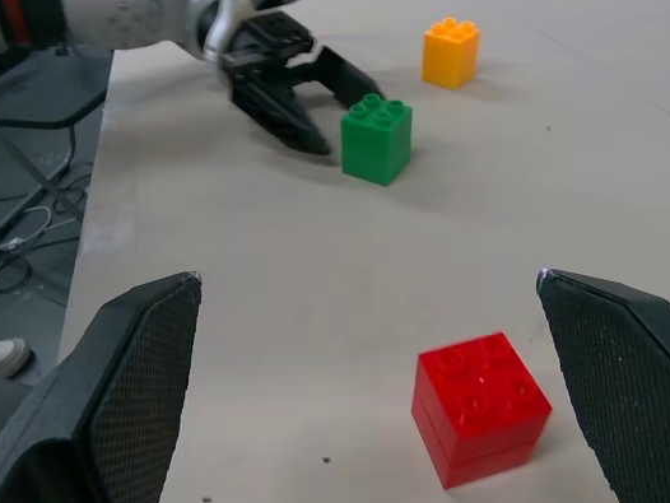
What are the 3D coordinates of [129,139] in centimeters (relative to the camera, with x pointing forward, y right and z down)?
(33.7, -14.1, -7.7)

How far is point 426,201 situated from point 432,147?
55 millimetres

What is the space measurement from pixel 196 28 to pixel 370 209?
180 mm

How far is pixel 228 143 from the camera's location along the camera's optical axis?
32.6 centimetres

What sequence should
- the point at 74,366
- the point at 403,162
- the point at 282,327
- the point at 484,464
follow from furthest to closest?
the point at 403,162 > the point at 282,327 > the point at 484,464 > the point at 74,366

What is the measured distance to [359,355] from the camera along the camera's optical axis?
20.6 centimetres

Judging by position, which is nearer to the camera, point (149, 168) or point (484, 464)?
point (484, 464)

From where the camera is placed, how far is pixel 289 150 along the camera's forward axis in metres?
0.32

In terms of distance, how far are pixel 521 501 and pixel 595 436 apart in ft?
0.32

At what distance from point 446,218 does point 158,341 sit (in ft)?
0.69

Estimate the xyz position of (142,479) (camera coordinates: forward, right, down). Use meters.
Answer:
(0.070, -0.027, 0.032)

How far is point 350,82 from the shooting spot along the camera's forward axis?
34.8cm

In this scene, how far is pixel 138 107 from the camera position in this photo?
0.37 metres

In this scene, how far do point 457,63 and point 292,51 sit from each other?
121 millimetres

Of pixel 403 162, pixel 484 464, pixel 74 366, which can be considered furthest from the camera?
pixel 403 162

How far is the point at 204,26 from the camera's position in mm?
328

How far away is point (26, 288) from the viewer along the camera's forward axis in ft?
3.79

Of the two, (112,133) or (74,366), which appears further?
(112,133)

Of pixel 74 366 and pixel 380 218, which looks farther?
pixel 380 218

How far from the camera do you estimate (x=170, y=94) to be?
379 millimetres

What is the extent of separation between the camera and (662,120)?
33.1 centimetres

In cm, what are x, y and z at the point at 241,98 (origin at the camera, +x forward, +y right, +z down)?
(31.7, -6.0, -9.8)

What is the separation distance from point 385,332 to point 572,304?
0.421ft
